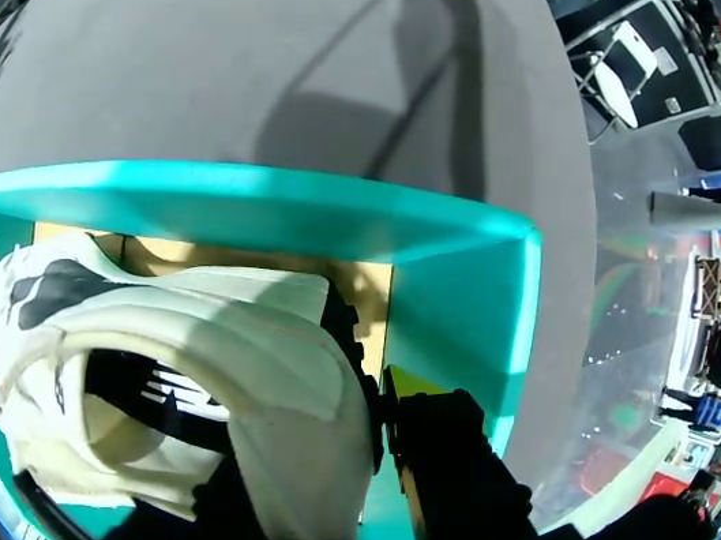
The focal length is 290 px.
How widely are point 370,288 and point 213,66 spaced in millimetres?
239

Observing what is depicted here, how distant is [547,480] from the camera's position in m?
0.287

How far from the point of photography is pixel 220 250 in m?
0.188

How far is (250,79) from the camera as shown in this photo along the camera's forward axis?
192 mm

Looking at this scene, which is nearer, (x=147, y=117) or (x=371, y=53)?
(x=147, y=117)

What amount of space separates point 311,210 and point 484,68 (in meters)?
0.297

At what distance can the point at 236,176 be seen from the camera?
6.5 centimetres

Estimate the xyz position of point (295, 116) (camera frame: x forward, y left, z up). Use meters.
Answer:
(0.201, 0.053, 0.120)

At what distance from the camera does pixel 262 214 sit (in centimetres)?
8.8

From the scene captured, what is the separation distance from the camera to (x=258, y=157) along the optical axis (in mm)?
197

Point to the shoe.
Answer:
(151, 371)

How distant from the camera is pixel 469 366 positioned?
0.106m

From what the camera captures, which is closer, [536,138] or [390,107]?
[390,107]

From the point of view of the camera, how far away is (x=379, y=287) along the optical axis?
0.214m

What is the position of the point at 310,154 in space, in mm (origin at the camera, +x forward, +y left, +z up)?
(205, 39, 87)

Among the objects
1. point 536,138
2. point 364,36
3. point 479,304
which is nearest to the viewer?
point 479,304

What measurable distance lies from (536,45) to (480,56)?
144 mm

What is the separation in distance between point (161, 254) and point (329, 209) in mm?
173
